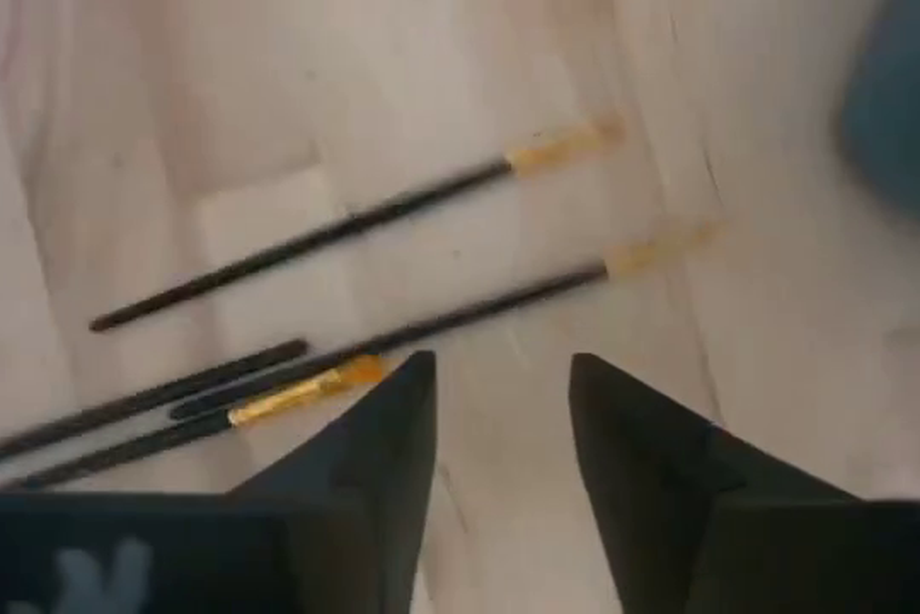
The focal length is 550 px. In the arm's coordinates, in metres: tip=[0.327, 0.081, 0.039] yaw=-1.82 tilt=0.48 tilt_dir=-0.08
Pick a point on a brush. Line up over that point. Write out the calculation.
Brush: pixel (522, 161)
Going straight down, the gripper lands at: (511, 393)
Offset right in the picture ≈ 0.003 m
Offset up in the picture ≈ 0.067 m
Picture right, in the arm's axes = (cos(yaw), sin(yaw)) = (cos(-1.82), sin(-1.82)) = (-0.247, -0.969)
Picture up, in the arm's axes = (-sin(yaw), cos(yaw)) = (0.969, -0.247)
Move = offset right · picture right + offset up · picture up = 0.003 · (-0.247, -0.969) + 0.067 · (0.969, -0.247) = (0.064, -0.019) m
Goal = tip + move = (0.327, 0.081) + (0.064, -0.019) = (0.391, 0.062) m
Distance to move = √(0.064² + (-0.019)²) = 0.067 m
Lined up before moving (within 0.02 m)? 0.067 ≥ 0.02, so no
